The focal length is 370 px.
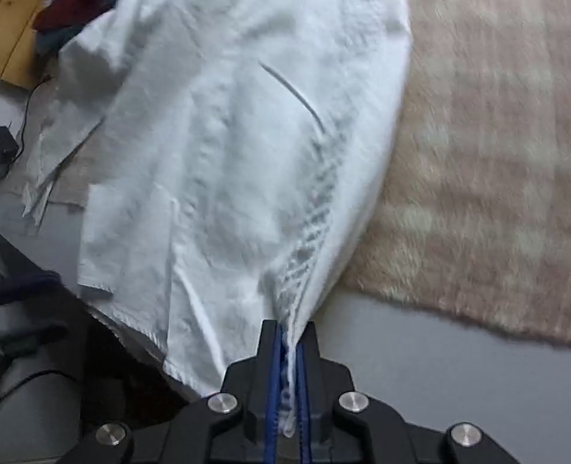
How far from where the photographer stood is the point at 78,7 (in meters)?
0.38

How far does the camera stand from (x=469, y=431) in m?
0.06

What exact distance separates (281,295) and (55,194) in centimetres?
34.6

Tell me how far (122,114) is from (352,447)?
24.9 cm

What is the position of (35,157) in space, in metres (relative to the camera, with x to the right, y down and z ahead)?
(-0.342, -0.102, 0.411)

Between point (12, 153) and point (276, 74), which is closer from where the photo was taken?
point (276, 74)

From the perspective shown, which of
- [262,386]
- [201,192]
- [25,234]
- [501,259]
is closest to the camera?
[262,386]

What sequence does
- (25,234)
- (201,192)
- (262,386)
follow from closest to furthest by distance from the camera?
(262,386) < (201,192) < (25,234)

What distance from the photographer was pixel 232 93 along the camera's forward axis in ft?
0.60

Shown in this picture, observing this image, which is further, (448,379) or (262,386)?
(448,379)

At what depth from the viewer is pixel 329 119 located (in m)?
0.15

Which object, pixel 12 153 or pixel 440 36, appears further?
pixel 12 153

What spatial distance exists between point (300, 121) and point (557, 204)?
0.381 feet

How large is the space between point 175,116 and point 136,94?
0.175 ft

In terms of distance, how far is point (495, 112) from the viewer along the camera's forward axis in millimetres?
135

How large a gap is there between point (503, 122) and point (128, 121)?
0.745 ft

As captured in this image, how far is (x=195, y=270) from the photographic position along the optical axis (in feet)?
0.54

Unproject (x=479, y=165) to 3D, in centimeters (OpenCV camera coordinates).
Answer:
(8.1, -2.8, 13.6)

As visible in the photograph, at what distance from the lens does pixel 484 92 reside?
13.9 cm

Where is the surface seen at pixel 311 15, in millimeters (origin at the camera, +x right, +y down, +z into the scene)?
(14, -115, 170)

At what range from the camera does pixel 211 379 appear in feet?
0.47

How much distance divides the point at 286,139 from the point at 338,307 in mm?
78

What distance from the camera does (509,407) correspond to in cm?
11.1
